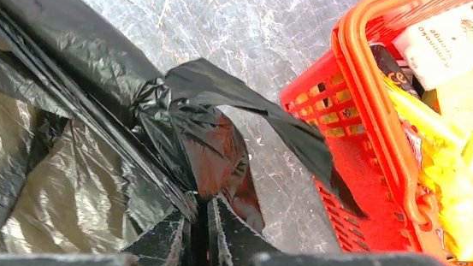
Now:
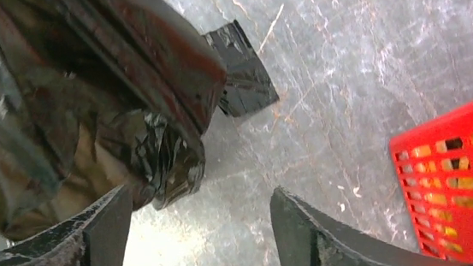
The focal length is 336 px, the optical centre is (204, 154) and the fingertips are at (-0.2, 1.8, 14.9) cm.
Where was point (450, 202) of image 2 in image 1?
[325, 134]
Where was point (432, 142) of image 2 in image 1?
[307, 90]
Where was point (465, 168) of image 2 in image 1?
[331, 104]
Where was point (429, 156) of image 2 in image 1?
[307, 102]
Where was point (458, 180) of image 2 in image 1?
[329, 116]
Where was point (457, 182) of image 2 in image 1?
[328, 118]
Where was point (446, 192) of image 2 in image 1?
[321, 127]
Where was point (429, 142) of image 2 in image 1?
[305, 90]
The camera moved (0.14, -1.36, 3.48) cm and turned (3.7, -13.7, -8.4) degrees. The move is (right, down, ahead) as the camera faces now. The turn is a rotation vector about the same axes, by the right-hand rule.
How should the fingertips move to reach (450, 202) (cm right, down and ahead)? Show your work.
Match in image 1: (325, 134)
Lens distortion: small, but the point shifts too little to triangulate reliably
Depth by eye ≈ 27.5 cm
Right of the camera ≈ 20.4 cm
Down from the camera ≈ 4.0 cm
Offset = (right, down, depth) − fingertips = (20.4, 4.0, 27.5) − (-0.2, 1.8, 14.9) = (20.6, 2.2, 12.6) cm
Is that point where the fingertips would close? no
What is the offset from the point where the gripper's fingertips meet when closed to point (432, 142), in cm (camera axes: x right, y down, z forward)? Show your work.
Match in image 1: (307, 90)
Lens distortion: small, but the point shifts too little to triangulate reliably
Depth by eye ≈ 27.9 cm
Right of the camera ≈ 19.1 cm
Down from the camera ≈ -1.0 cm
Offset = (right, down, depth) − fingertips = (19.1, -1.0, 27.9) − (-0.2, 1.8, 14.9) = (19.3, -2.8, 13.0) cm
Is that point where the fingertips would close? no
